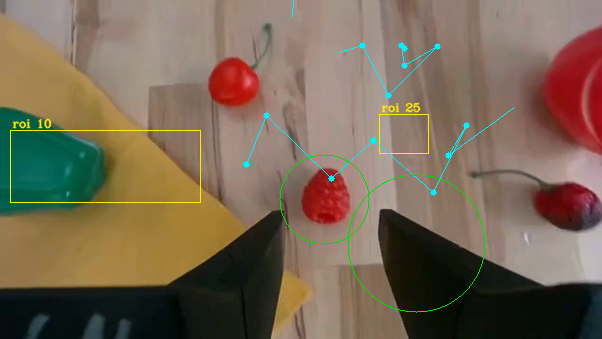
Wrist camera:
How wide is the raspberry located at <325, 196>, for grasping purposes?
roughly 2.2 centimetres
